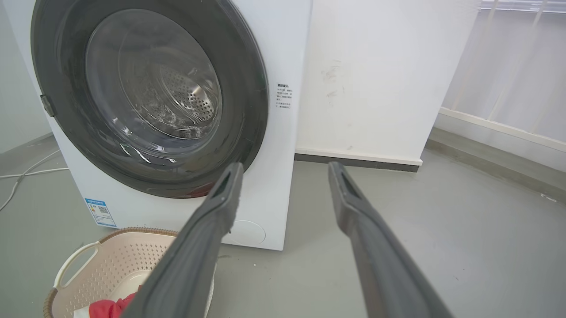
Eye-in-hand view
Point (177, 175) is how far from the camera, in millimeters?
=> It's about 514 millimeters away.
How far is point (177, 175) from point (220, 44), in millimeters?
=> ~310 millimeters
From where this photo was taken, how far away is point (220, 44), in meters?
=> 0.366 meters from the camera.
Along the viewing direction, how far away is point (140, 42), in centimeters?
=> Depth: 43.5 centimeters.
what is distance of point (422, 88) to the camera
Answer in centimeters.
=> Roughly 94.4 centimeters from the viewpoint.
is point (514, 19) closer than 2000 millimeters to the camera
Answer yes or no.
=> yes
